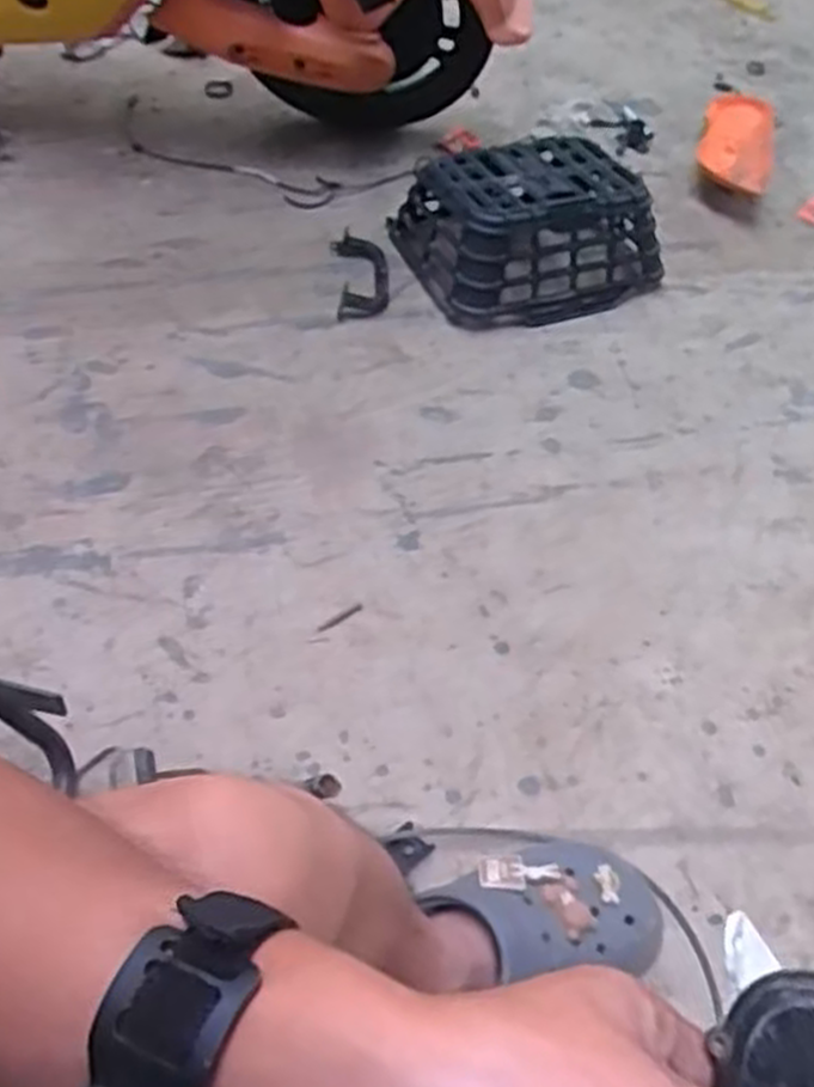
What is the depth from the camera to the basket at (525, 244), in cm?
124.1
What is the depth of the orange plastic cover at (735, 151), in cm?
150.8
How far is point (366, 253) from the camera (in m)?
1.20
